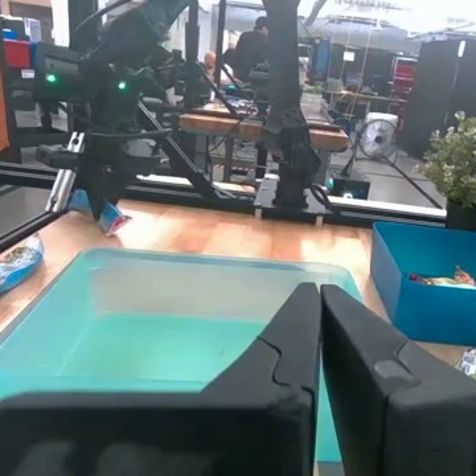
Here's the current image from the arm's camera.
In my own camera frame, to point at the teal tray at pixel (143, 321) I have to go down.
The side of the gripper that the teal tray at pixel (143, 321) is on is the left.
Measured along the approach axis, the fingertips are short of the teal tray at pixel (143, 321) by 27 cm.
